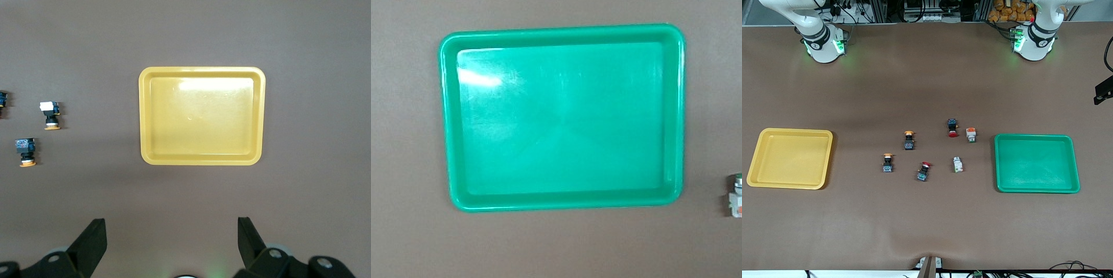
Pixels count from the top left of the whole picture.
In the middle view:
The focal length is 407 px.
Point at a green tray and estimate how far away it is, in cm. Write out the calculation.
Pixel: (560, 33)
Edges: (444, 122), (684, 113)
Size in pixels = sqrt((684 - 444)^2 + (122 - 113)^2) = 240 px
Real size: about 33.9 cm
Depth = focal length * real size / size in pixels = 407 * 33.9 / 240 = 57.5 cm
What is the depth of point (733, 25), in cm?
56.8
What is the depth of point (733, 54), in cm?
57.5
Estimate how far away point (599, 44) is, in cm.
56.9
